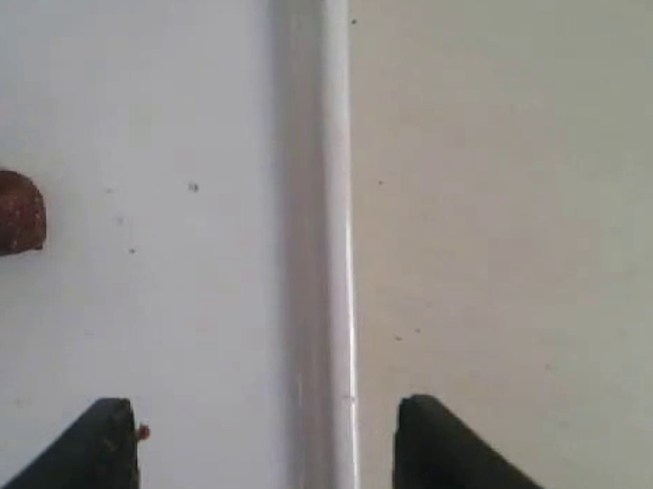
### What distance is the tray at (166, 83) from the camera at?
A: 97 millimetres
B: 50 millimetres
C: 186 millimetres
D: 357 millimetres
C

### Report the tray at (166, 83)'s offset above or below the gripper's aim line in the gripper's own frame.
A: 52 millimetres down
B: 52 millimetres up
B

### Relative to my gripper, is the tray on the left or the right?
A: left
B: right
A

